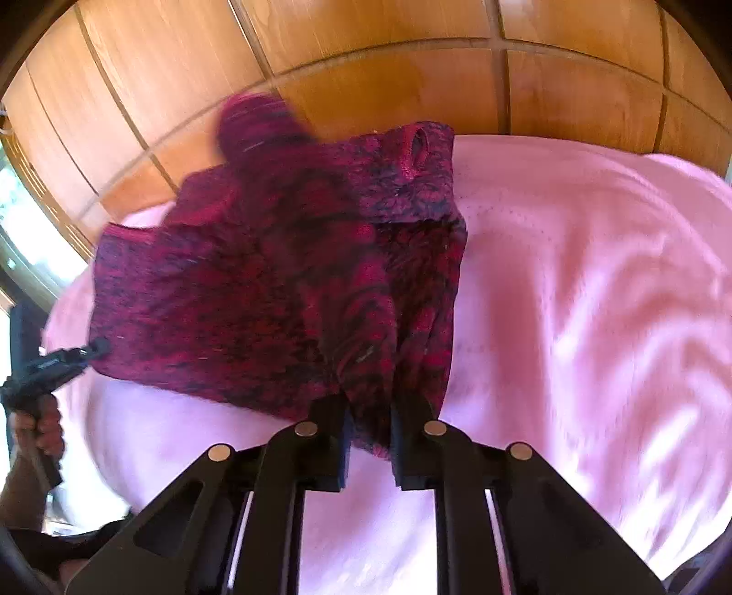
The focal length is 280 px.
| point 328,436 range from camera | 7.7cm |
| point 602,235 camera depth | 18.9cm |
| the pink cloth seen at 572,275 observed depth | 18.3cm |
